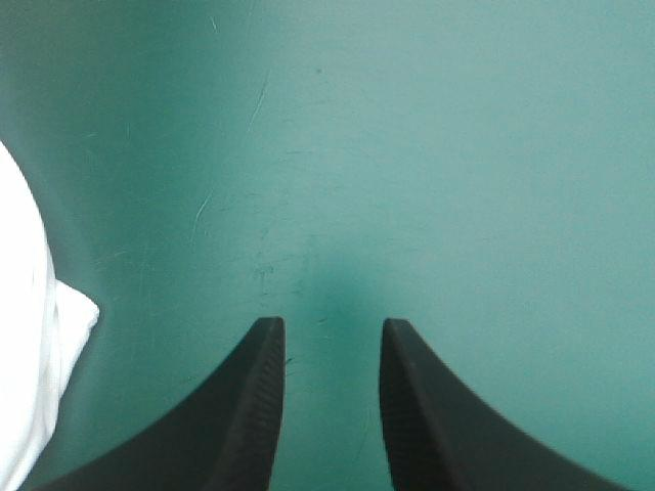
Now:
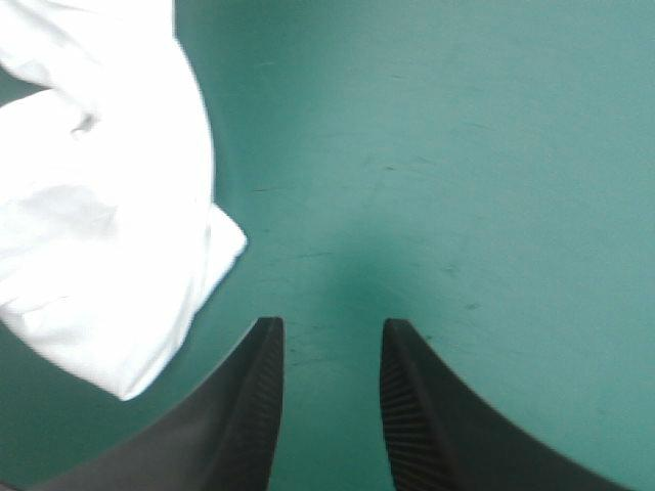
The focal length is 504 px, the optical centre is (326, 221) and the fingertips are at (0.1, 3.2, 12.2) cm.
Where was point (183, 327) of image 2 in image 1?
[51, 413]
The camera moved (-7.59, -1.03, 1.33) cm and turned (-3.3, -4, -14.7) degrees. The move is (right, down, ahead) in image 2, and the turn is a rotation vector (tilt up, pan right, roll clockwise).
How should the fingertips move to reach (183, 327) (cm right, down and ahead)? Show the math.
In image 1: (51, 413)
Lens distortion: small
Corrected for the turn = (51, 413) rotated by (3.3, 4, 14.7) degrees = (65, 307)
Disparity in x = 65 - 183 = -118 px
Pixels from centre = 65 - 326 = -261 px
Depth = (focal length * move right - pixels from centre * move ahead) / disparity = (504 * (-7.59) - (-261) * 1.33) / (-118) = (-3825.36 - (-347.13)) / (-118) = -3478.23 / (-118) = 29.5 cm
Right of the camera = (x - centre x) * depth / focal length = (183 - 326) * 29.5 / 504 = -8.4 cm
Down from the camera = (y - centre y) * depth / focal length = (327 - 221) * 29.5 / 504 = 6.2 cm
Offset = (right, down, depth) - fingertips = (-8.4, 6.2, 29.5) - (0.1, 3.2, 12.2) = (-8.5, 3.0, 17.3) cm
Would closing now pinch that exact spot? no
